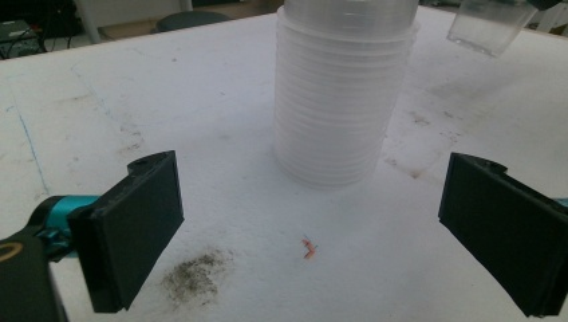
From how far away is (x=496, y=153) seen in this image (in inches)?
8.35

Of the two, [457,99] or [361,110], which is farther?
[457,99]

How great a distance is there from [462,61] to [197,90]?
12.55 inches

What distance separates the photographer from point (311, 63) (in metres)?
0.136

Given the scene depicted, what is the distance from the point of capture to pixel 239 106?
248mm

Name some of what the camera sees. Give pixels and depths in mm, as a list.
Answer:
- small red scrap (308, 247): 145 mm

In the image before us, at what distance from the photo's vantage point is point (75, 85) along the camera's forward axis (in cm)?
26.7

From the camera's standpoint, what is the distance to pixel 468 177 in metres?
0.089

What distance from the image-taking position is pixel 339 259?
140 mm

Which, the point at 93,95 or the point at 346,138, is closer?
the point at 346,138

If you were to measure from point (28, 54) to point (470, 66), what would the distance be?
1557mm

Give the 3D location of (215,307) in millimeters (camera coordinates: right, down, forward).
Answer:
(-29, 61, 120)

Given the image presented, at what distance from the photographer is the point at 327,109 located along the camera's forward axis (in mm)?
146

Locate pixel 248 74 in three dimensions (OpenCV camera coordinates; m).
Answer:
(-0.037, -0.089, 0.298)

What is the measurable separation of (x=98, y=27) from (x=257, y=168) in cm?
178.0

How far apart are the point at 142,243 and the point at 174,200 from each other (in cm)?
2.0

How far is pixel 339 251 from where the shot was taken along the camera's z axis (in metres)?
0.144

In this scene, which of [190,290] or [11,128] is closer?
[190,290]
